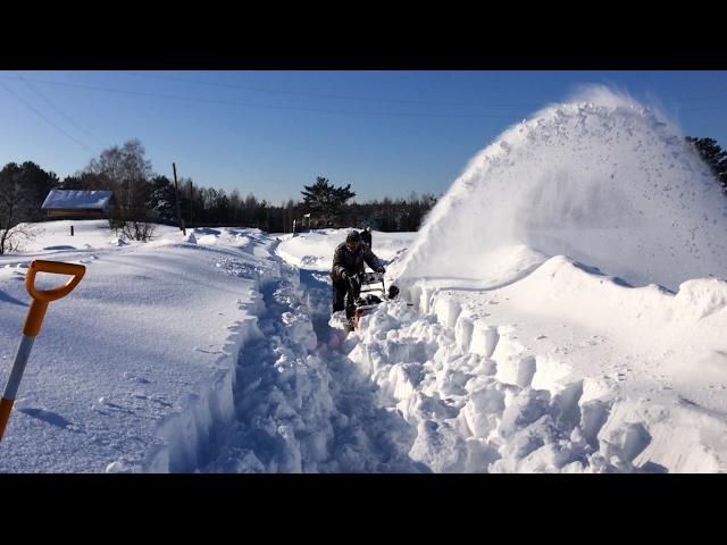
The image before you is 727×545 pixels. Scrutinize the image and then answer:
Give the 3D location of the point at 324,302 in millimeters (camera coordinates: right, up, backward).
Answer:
(-910, -699, -10867)

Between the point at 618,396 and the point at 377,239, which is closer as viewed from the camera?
the point at 618,396

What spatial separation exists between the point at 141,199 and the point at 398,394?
25915 millimetres

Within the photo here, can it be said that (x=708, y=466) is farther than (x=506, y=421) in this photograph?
No

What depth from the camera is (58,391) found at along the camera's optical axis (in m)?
3.17

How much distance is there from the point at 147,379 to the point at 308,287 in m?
9.69

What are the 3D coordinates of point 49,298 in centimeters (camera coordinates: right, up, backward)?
(-119, -10, -177)

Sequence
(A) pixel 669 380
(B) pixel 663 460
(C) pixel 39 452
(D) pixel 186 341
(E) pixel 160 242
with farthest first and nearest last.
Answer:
(E) pixel 160 242 → (D) pixel 186 341 → (A) pixel 669 380 → (B) pixel 663 460 → (C) pixel 39 452

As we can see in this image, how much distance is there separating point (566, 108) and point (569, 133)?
689 millimetres

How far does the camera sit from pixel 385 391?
505cm

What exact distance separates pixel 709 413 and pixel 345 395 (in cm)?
317

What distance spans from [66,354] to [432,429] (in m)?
3.06

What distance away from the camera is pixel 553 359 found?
171 inches

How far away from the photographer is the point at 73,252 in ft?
36.3

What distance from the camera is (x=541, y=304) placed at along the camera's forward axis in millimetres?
6098

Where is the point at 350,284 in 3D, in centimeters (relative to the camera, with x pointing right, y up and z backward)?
(-22, -20, -802)

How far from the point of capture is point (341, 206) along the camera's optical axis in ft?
95.0

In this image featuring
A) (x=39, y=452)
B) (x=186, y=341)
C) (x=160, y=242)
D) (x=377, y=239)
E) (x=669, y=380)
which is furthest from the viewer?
(x=377, y=239)

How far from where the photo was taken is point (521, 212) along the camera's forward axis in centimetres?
1167

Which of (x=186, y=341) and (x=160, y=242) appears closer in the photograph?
(x=186, y=341)

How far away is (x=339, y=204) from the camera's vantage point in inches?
1121

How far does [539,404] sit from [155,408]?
9.22ft

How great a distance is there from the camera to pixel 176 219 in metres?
31.7
